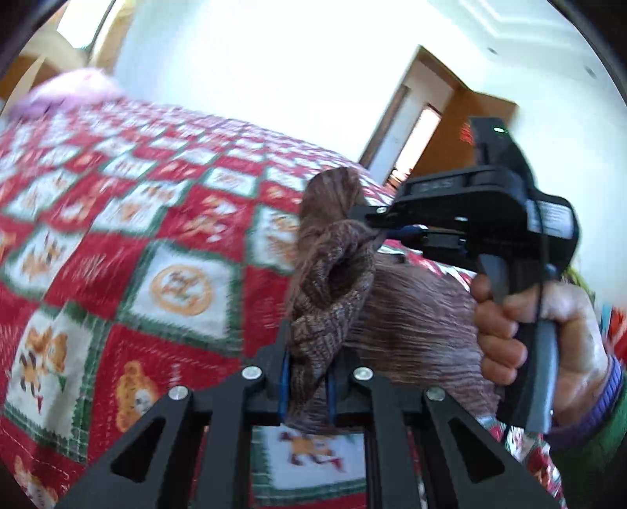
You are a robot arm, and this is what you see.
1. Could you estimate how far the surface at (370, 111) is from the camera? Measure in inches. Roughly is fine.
76
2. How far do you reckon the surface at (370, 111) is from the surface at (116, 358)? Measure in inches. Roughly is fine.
100
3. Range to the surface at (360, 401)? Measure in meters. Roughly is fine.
0.07
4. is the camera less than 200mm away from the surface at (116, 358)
yes
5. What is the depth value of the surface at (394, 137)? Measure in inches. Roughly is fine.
144
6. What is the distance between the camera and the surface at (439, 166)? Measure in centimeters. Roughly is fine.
219
